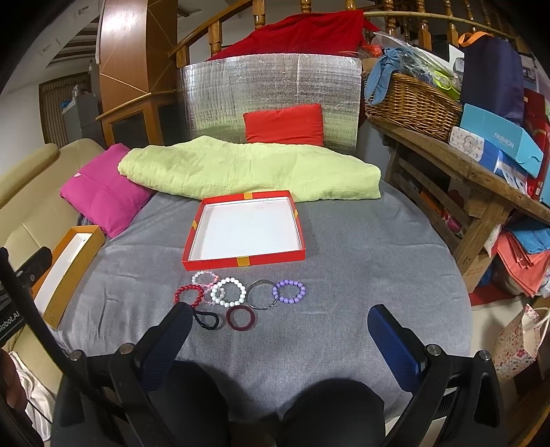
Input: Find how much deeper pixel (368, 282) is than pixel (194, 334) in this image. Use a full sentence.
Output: The additional distance from the camera to pixel (368, 282), beyond pixel (194, 334), is 7.3 cm.
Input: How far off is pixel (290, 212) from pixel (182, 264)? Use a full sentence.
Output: The estimated distance from pixel (290, 212) to pixel (182, 264) is 31.6 cm.
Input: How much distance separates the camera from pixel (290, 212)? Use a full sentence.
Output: The photo places pixel (290, 212) at a depth of 57.9 cm.
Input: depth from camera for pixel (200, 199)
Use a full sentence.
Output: The photo places pixel (200, 199) at a depth of 64.1 cm.
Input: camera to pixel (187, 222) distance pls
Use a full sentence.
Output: The estimated depth of pixel (187, 222) from the camera is 57.1 cm.
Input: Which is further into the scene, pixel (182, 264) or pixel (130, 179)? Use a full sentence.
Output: Depth comparison of pixel (182, 264) and pixel (130, 179): the farther is pixel (130, 179).
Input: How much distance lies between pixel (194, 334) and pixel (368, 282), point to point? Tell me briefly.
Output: Straight-line distance, pixel (194, 334) to pixel (368, 282): 34.7 cm.
